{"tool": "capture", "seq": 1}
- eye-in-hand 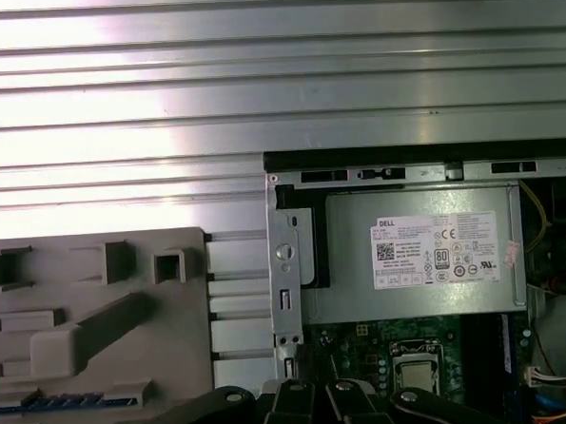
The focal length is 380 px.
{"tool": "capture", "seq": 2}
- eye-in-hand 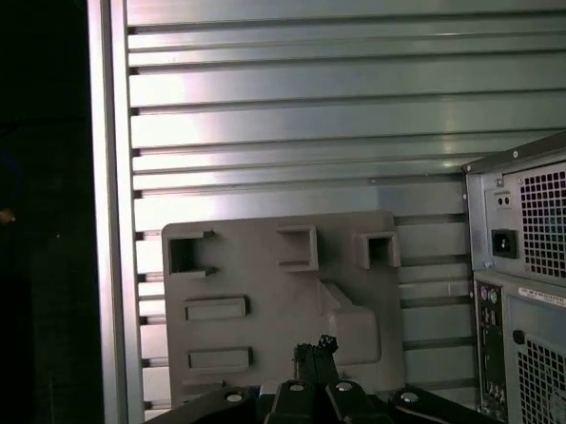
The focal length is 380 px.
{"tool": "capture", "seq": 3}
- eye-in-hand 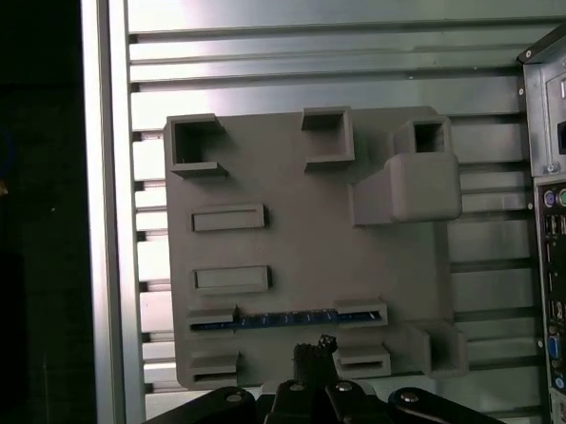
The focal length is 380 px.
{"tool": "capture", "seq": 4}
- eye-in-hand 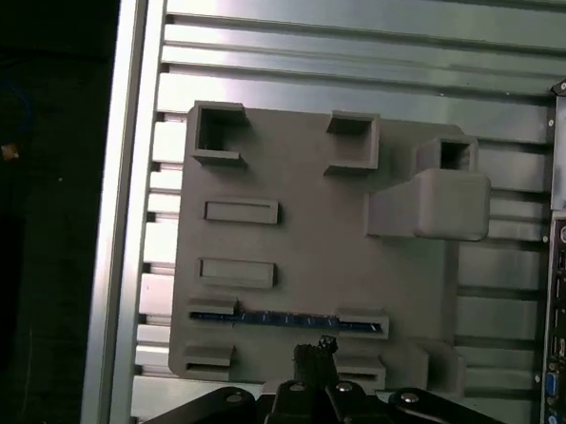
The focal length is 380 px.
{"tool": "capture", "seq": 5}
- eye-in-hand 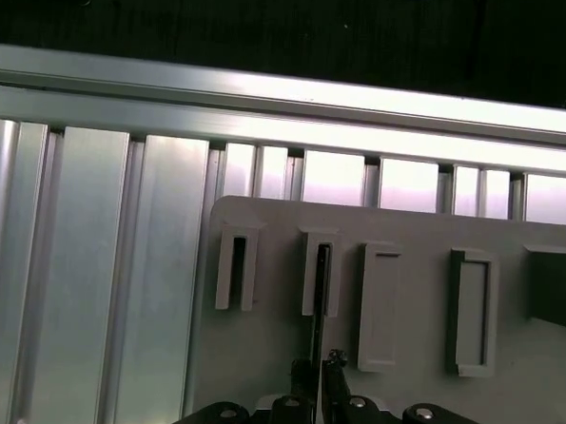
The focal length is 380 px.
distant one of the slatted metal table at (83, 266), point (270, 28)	Point (270, 28)
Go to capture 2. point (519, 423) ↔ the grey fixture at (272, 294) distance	222 millimetres
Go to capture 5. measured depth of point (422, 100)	196 millimetres
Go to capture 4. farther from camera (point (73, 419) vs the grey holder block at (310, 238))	Point (73, 419)
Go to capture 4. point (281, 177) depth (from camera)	290 millimetres
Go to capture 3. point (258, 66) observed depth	304 millimetres
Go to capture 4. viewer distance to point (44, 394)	1080 millimetres
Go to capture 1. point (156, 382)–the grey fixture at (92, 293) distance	108 millimetres
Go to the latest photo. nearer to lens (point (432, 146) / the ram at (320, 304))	The ram at (320, 304)
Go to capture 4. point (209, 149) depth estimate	277 millimetres
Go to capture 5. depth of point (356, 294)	182 millimetres
